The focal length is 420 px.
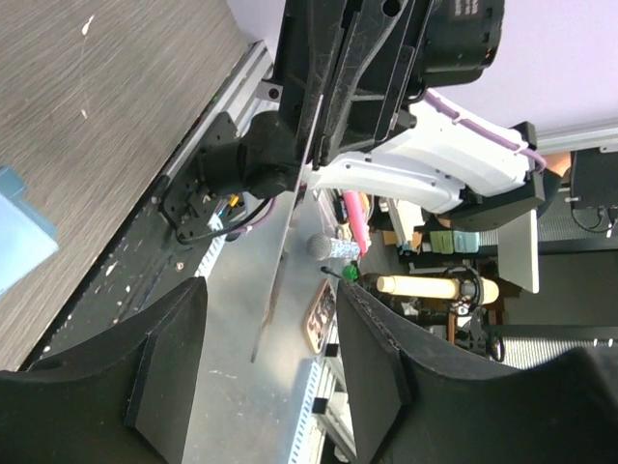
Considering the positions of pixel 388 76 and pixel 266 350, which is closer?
pixel 388 76

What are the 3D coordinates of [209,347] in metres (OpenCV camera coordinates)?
(-0.123, 0.141, 0.502)

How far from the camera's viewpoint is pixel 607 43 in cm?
61.3

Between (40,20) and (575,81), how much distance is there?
0.71 m

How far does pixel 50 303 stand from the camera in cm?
32.5

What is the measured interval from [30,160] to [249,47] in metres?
0.45

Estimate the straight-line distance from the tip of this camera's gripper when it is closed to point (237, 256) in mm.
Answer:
438

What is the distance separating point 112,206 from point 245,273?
9.46 inches

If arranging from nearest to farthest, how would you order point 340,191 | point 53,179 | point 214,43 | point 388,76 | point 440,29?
point 388,76
point 440,29
point 53,179
point 214,43
point 340,191

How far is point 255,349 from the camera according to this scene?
0.57m

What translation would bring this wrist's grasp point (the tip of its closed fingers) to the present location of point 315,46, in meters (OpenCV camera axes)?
(0.017, -0.096, 0.025)

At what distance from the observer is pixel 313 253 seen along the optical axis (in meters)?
0.80

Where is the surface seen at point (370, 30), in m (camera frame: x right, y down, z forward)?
(0.026, -0.085, 0.178)

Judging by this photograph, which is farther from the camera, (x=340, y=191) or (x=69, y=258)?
(x=340, y=191)

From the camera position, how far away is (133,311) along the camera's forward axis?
1.321 ft

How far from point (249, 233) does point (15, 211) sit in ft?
1.22

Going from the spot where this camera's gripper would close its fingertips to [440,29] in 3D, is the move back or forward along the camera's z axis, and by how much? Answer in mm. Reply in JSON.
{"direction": "forward", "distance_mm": 127}

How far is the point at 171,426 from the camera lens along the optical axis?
96 millimetres

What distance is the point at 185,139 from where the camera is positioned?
52.0cm

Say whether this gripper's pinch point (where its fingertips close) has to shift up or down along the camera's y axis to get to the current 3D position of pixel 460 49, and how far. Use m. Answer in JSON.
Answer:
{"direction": "up", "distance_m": 0.141}

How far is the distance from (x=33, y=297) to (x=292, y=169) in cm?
26.7

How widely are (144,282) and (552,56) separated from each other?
0.65 m

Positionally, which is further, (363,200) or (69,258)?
(363,200)

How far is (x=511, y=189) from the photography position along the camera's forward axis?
0.47m

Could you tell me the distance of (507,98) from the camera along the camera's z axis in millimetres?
698

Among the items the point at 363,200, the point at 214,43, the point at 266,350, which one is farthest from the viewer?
the point at 363,200

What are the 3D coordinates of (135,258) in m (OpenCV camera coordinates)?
(-0.177, 0.027, 0.412)
